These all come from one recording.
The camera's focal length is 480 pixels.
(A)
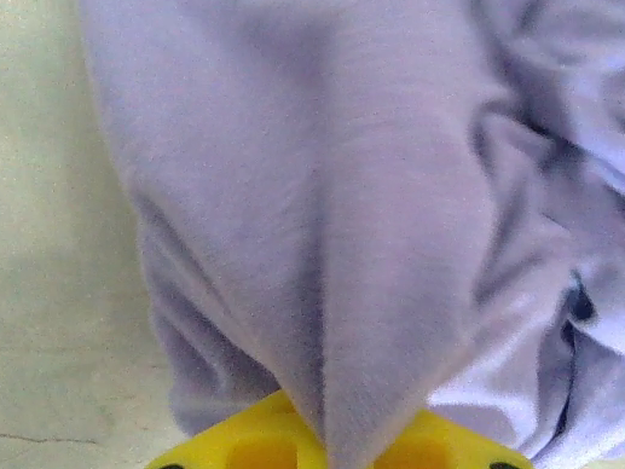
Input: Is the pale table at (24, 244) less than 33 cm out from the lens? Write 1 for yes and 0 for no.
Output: 1
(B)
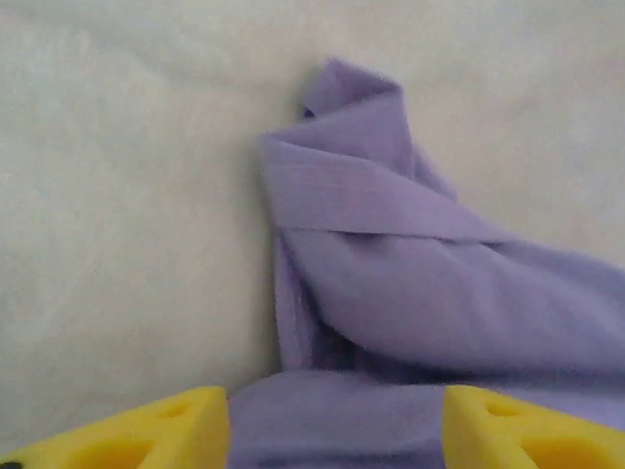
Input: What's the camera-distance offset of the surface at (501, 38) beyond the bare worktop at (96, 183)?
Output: Approximately 13.0 cm.
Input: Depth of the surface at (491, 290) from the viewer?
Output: The surface at (491, 290) sits about 16.0 cm away.
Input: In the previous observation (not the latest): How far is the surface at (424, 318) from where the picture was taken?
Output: The surface at (424, 318) sits about 8.5 cm away.
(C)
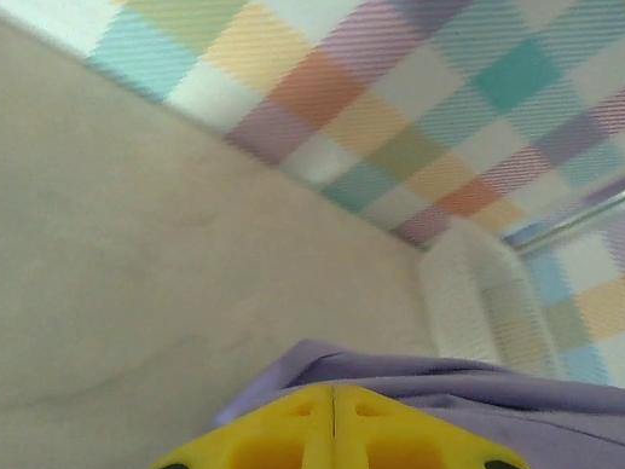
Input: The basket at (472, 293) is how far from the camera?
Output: The basket at (472, 293) sits about 66.4 cm away.
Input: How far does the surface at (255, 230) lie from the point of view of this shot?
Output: Roughly 56.1 cm.
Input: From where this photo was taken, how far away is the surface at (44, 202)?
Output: It's roughly 39.4 cm from the lens.
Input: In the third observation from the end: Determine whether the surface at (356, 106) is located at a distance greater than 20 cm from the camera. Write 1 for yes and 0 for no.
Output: 0
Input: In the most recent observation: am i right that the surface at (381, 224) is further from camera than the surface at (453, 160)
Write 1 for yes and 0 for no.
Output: 1
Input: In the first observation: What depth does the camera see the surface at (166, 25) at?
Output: It's roughly 15.0 cm from the lens.
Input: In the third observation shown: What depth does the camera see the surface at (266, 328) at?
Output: It's roughly 50.2 cm from the lens.
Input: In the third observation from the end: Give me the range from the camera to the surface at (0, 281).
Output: 13.2 cm or so.
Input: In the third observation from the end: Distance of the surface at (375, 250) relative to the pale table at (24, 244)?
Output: Roughly 10.2 cm.
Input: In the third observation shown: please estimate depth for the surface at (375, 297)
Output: Depth: 67.0 cm.
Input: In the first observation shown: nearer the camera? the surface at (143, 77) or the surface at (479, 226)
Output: Going with the surface at (479, 226).
